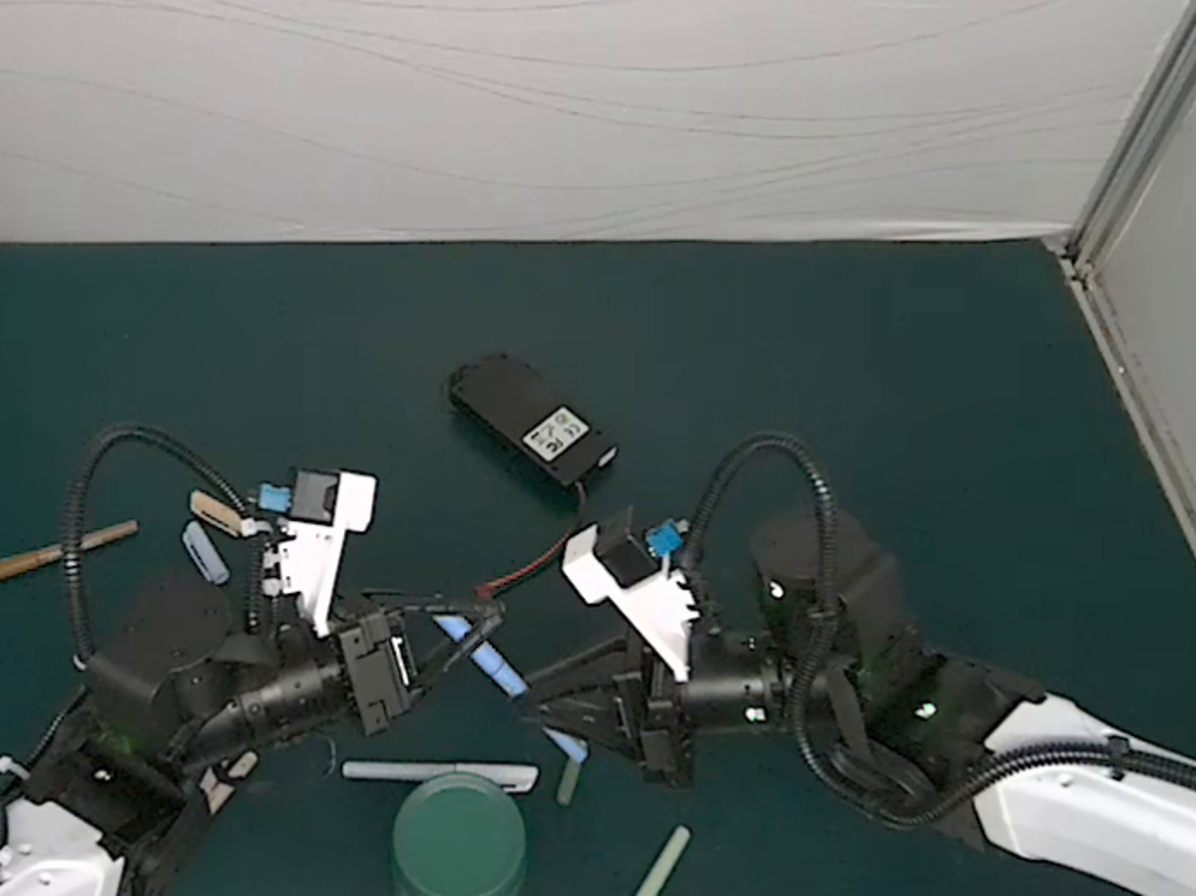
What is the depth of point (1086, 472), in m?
1.084
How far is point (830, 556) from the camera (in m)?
0.639
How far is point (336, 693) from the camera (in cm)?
68.4
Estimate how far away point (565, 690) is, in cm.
72.1
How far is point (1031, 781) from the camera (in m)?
0.569
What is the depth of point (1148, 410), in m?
1.182
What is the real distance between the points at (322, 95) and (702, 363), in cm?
41.9
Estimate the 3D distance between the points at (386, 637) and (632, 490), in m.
0.425
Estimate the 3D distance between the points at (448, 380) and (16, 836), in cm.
61.2
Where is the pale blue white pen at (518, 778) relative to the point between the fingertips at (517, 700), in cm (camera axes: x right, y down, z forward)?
0.9, 9.2, 14.0
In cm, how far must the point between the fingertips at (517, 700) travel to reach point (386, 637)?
10.8
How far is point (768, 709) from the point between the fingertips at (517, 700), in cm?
14.9
